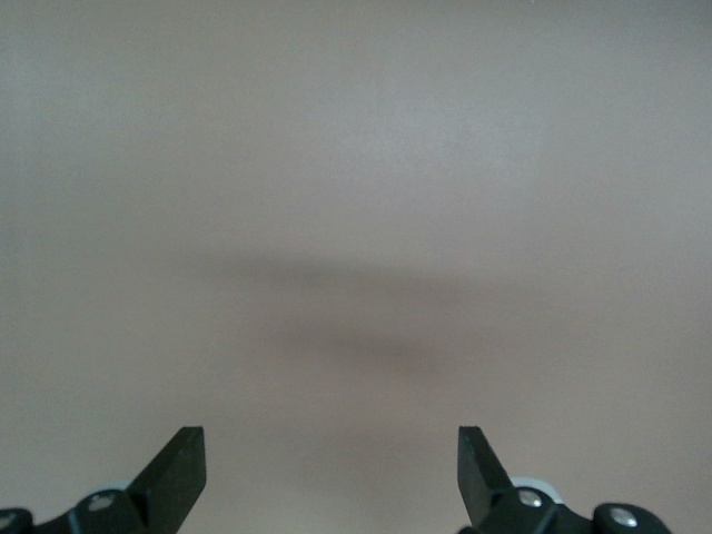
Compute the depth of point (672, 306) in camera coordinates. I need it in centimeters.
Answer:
I'd estimate 51.3 cm.
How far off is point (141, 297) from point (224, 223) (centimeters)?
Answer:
It comes to 15.1 cm.
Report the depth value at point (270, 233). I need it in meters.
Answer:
0.534 m or so.
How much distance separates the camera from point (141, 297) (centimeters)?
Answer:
Around 56.0 cm.
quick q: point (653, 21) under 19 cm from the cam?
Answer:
no
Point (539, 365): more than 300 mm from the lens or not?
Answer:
yes
